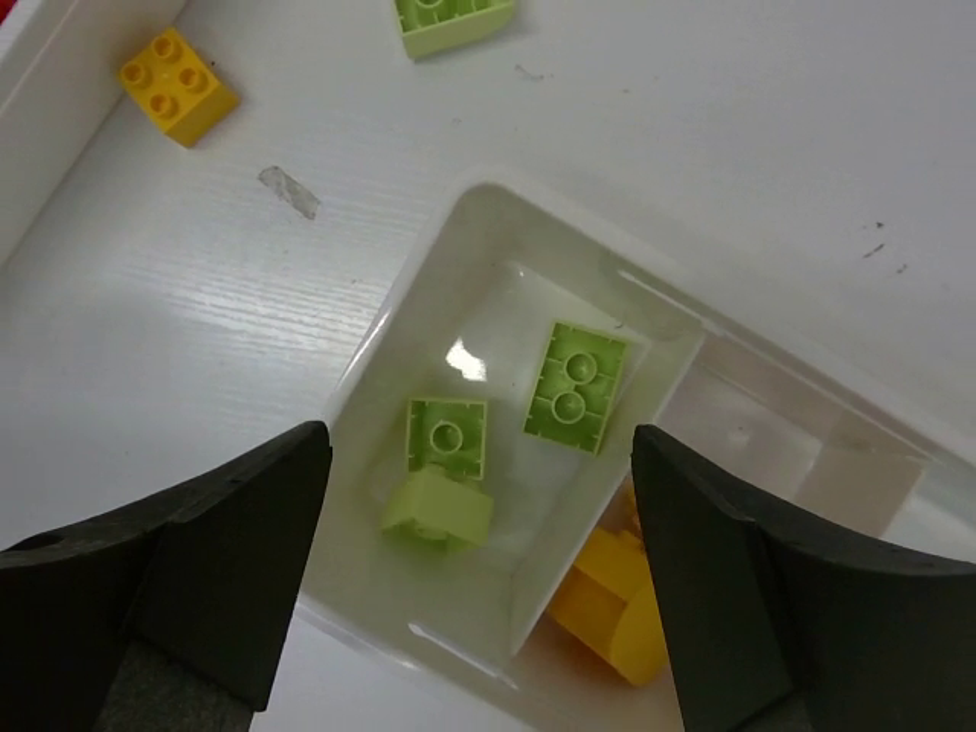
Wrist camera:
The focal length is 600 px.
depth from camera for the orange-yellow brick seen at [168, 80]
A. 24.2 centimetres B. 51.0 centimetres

A

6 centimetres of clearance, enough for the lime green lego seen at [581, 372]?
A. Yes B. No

A

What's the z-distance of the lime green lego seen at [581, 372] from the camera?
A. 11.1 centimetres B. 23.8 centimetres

B

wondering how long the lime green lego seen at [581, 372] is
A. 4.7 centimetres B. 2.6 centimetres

A

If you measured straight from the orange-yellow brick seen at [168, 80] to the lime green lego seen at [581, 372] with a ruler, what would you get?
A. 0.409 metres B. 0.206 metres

B

